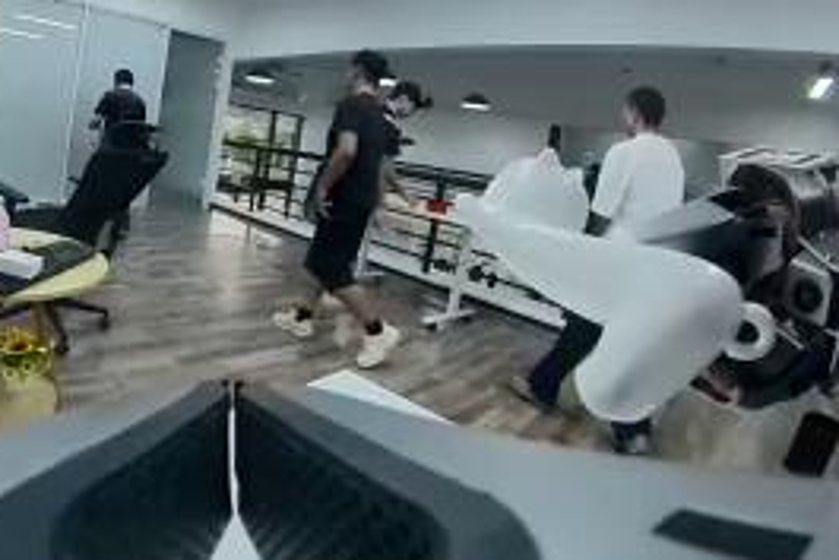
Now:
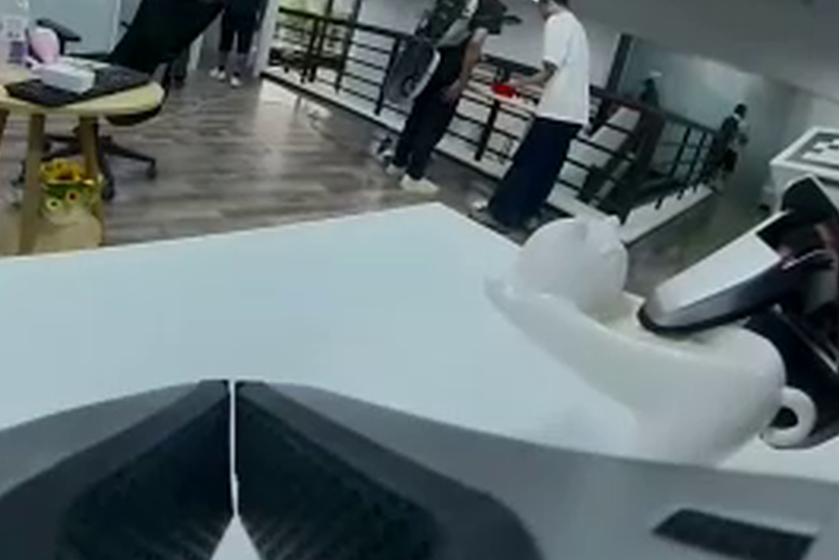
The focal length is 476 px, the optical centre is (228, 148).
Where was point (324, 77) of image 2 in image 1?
[272, 203]
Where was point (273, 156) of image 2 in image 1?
[225, 293]
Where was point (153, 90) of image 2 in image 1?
[99, 262]
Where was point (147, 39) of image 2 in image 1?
[93, 205]
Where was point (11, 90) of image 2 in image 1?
out of view
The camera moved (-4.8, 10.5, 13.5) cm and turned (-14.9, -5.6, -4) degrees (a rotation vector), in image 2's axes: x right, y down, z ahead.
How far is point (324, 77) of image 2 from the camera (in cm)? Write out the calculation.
In image 1: (272, 203)
Lens distortion: small
With the camera's turn undone = (272, 203) rotated by (14.9, 5.6, 4) degrees = (320, 83)
Parallax in y = 83 - 77 = 6 px, too small to triangulate
Estimated depth ≈ 575.2 cm
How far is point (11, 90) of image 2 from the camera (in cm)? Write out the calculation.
In image 1: out of view, so can't triangulate
Estimated depth ≈ 89.8 cm
